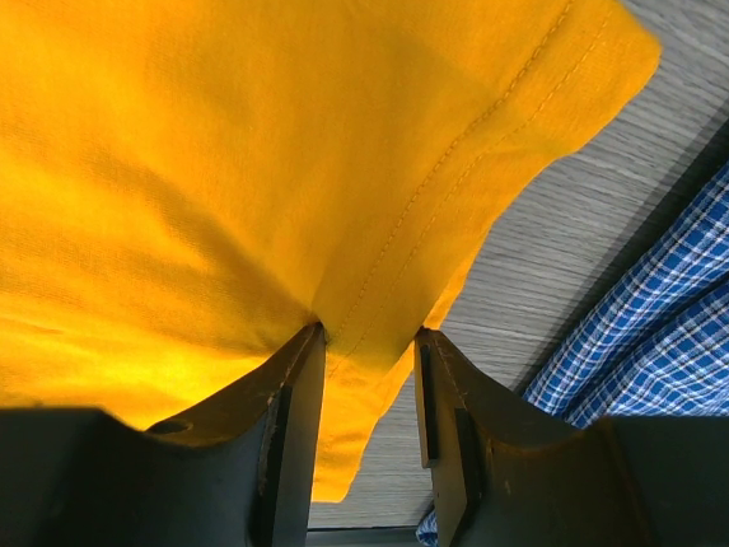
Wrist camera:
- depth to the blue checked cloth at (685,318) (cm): 15.3
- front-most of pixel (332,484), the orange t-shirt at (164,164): orange t-shirt at (164,164)
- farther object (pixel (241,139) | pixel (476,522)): pixel (241,139)
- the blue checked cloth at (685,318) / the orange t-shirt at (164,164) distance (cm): 15.7
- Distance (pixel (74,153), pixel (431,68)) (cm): 8.0
